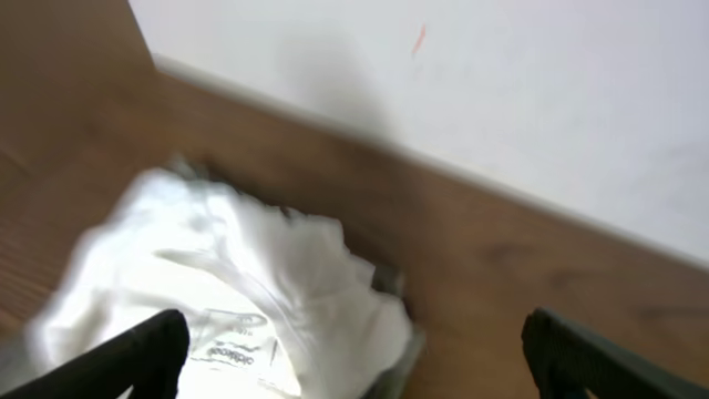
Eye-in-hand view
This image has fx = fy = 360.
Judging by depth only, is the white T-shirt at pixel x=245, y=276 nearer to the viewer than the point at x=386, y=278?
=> Yes
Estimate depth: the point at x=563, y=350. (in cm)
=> 7.9 centimeters
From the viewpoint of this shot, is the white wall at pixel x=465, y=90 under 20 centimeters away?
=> No
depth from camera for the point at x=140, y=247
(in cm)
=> 28.7 centimeters
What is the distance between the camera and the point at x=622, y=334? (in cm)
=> 42.1 centimeters
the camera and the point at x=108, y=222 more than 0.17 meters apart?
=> Yes
